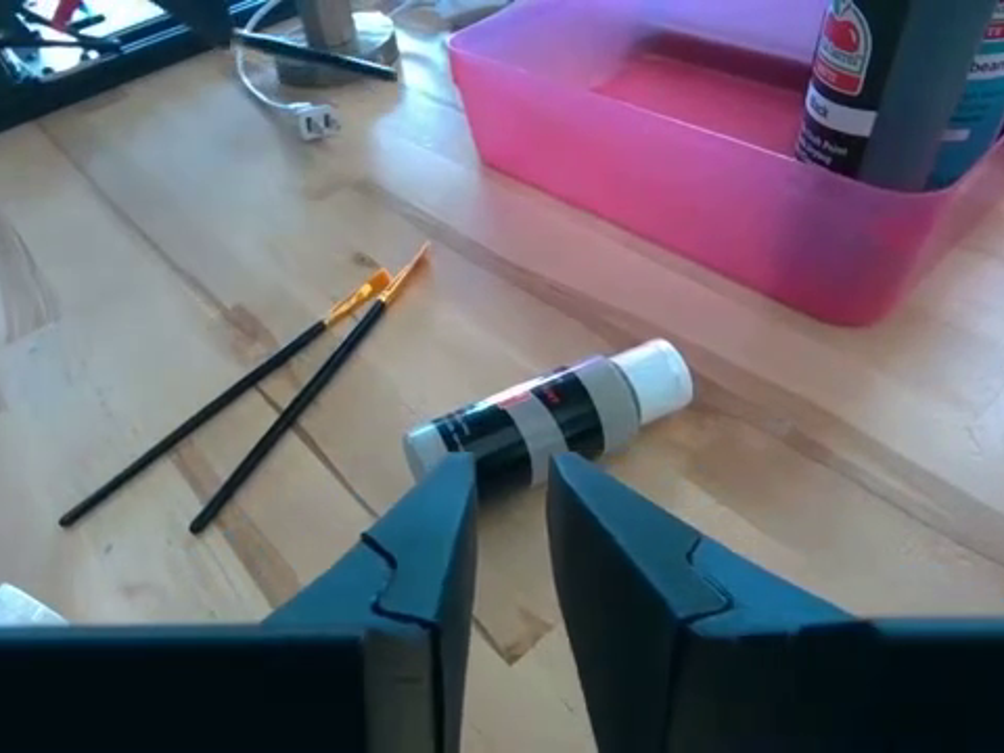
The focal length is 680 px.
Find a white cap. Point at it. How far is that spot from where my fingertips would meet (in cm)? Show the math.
Where the fingertips would meet: pixel (526, 486), depth ≈ 10.9 cm
White cap: pixel (653, 364), depth ≈ 23.4 cm
Ahead = object depth - fingertip depth = 23.4 - 10.9 = 12.5 cm
Right of the fingertips ≈ 5.6 cm
Down from the fingertips ≈ -2.0 cm
Total distance = sqrt(ahead^2 + right^2 + down^2) = sqrt(12.5^2 + 5.6^2 + (-2.0)^2) = 13.8 cm
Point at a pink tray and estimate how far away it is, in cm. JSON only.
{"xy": [653, 118], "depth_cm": 27.5}
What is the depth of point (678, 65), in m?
0.45
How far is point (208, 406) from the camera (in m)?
0.28
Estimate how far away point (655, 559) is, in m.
0.07
